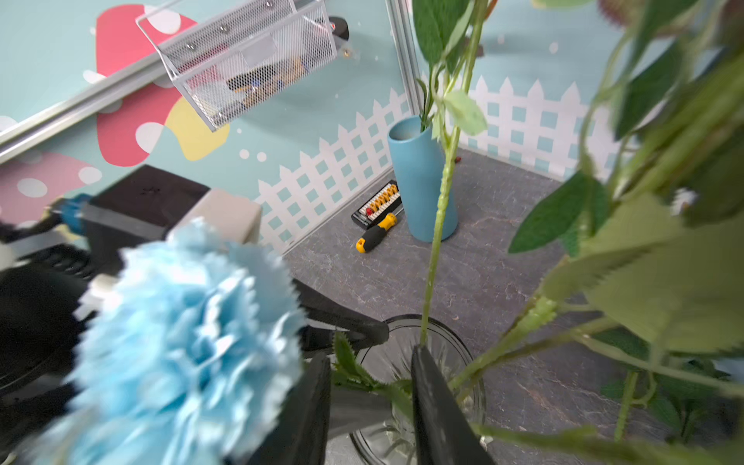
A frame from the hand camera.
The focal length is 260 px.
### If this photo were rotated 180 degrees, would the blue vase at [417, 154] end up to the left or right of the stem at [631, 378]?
right

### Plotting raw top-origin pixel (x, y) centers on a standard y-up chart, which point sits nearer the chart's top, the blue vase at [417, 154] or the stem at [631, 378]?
the stem

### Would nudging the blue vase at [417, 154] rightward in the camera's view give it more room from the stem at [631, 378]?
no

